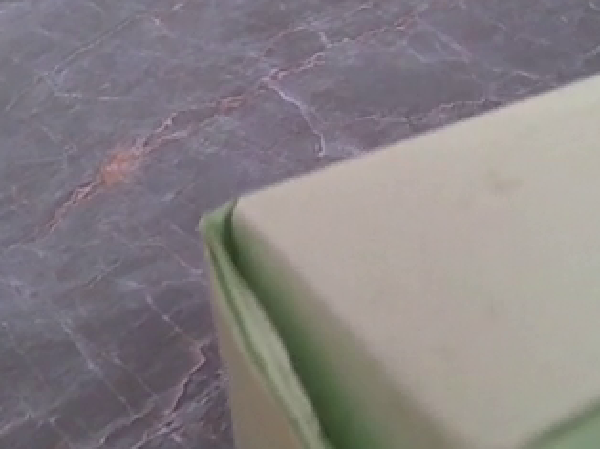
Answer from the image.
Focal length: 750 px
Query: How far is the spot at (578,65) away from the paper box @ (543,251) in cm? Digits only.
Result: 23.2
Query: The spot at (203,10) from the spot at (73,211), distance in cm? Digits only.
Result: 11.5
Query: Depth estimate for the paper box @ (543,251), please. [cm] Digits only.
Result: 6.3
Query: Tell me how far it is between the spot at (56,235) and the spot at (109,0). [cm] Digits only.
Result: 12.8
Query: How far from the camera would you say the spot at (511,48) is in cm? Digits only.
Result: 27.9
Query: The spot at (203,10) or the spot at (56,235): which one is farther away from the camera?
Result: spot at (203,10)
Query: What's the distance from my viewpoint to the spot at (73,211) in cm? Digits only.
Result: 21.2
